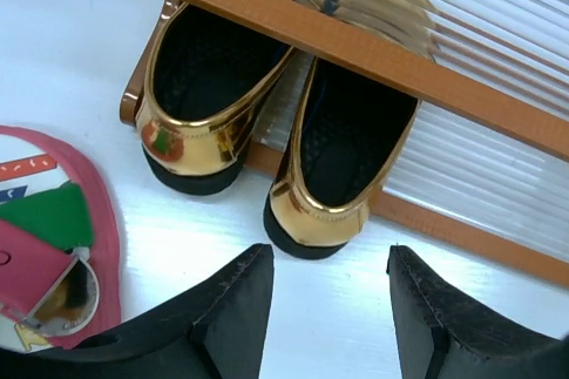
From the tips of the fingers, how far forward along the approach axis is the loafer near <353, 121>, in cm? About 14.2cm.
Q: lateral offset of the loafer near <353, 121> from the end effector's fingertips. Measure in cm. 1.0cm to the right.
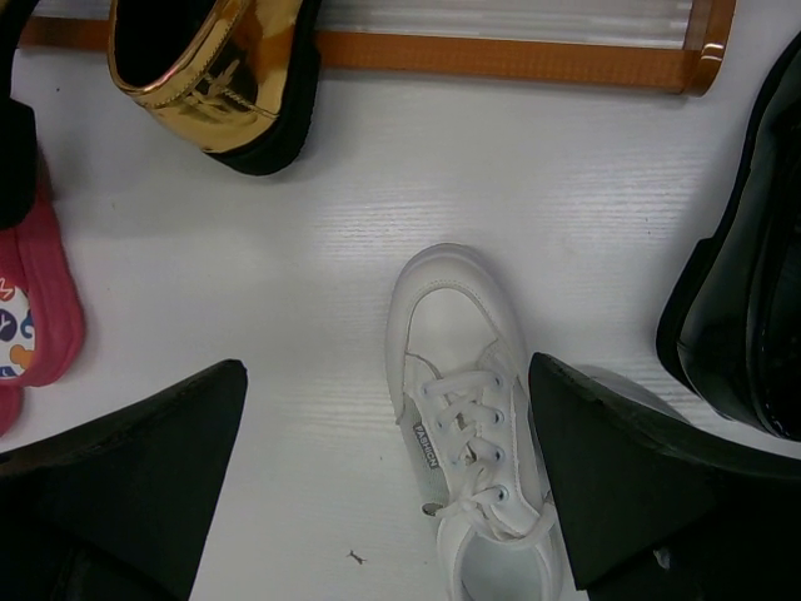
From the tips of the fingers, how far forward along the approach axis is the gold loafer near <223, 69>, in cm? About 15.4cm.
Q: lateral offset of the white sneaker near <457, 359> from the end effector's fingertips. Measure in cm. 3.6cm to the right.
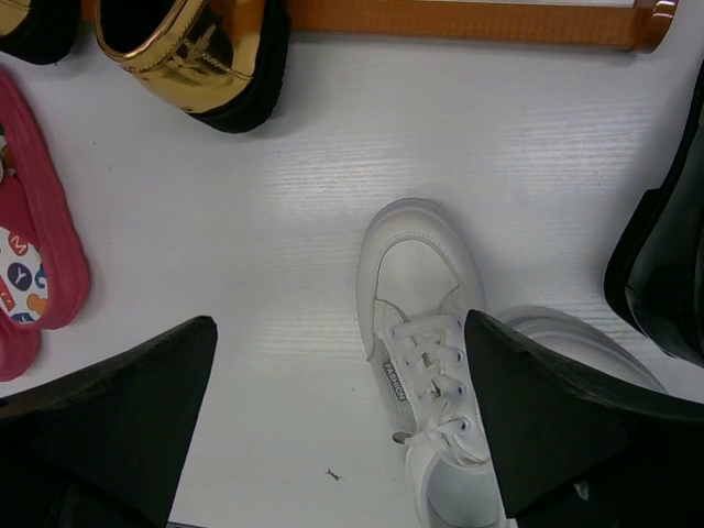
From the tips of the fingers, how far forward along the approach axis is the white sneaker near <419, 285>, in cm? About 8.3cm.
Q: lateral offset of the white sneaker near <419, 285> from the end effector's fingertips. Measure in cm. 4.6cm to the right.
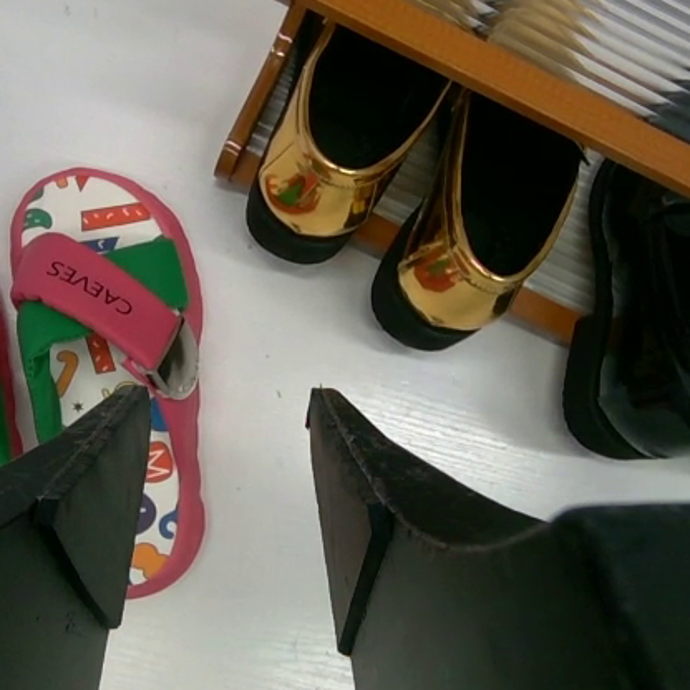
From the tips of the fingers, how far forward along the approach axis is the gold loafer near <360, 103>, in cm? About 23.2cm.
Q: lateral offset of the gold loafer near <360, 103> from the end effector's fingertips. Measure in cm. 6.4cm to the right.
